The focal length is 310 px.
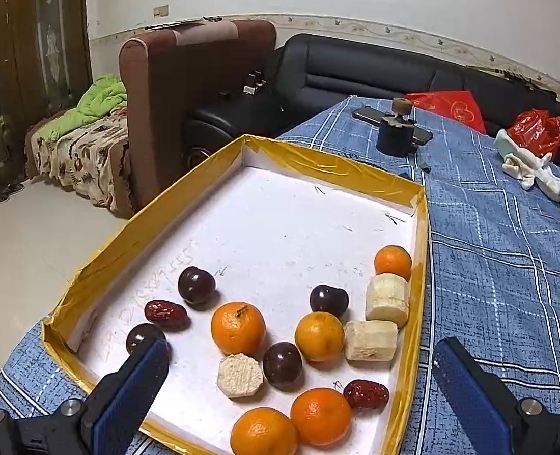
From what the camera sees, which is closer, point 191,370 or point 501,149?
point 191,370

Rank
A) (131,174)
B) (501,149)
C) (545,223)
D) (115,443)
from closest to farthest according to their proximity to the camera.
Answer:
(115,443), (545,223), (501,149), (131,174)

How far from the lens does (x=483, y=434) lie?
5.8 centimetres

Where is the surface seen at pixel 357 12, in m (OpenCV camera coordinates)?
(0.409, -1.230, 1.433)

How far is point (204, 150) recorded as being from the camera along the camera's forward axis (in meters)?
1.358

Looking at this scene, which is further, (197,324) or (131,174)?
(131,174)

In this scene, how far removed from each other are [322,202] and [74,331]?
0.276 m

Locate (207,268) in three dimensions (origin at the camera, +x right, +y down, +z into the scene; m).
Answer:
(-0.061, 0.035, 0.259)

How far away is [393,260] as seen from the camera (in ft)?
0.815

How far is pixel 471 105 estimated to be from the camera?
1061 millimetres

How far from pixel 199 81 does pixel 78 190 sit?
1.078 metres

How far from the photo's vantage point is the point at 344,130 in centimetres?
52.1

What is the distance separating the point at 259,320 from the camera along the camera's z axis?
194mm

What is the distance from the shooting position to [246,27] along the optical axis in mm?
1434

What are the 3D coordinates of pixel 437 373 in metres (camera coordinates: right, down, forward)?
(0.057, 0.053, 0.095)

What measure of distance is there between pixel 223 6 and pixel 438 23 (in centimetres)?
137.5

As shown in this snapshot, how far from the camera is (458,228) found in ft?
1.093

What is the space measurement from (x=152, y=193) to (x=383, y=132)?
1.238 meters

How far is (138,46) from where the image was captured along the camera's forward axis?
3.218 feet

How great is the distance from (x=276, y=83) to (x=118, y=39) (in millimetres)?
1859

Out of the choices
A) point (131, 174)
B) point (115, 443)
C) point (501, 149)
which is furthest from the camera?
point (131, 174)

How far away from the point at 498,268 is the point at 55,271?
5.554 ft

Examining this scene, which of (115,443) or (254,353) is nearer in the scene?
(115,443)
